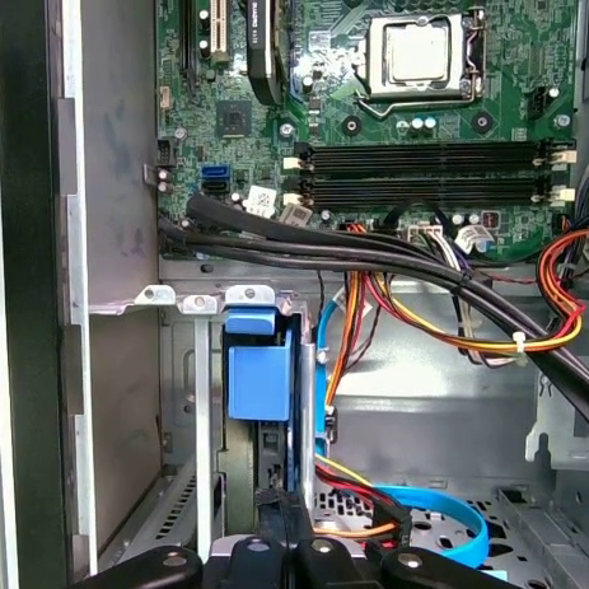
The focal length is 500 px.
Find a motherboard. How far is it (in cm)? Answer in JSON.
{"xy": [389, 115], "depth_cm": 29.7}
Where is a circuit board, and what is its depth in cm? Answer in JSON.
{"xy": [531, 32], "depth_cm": 28.5}
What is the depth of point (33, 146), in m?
0.17
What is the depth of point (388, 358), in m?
0.33
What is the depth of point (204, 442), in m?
0.19
